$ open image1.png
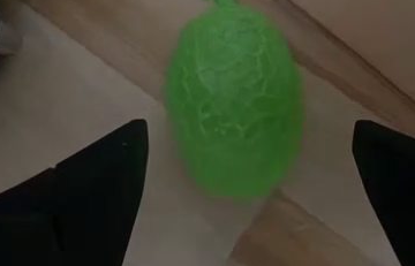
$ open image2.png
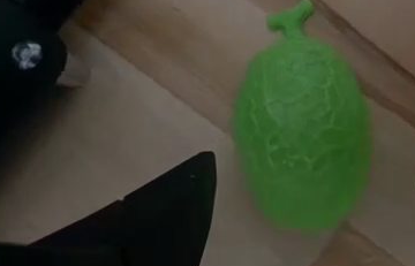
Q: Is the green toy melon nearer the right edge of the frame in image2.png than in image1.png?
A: yes
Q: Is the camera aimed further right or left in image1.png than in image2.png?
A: right
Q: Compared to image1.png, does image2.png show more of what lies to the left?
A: yes
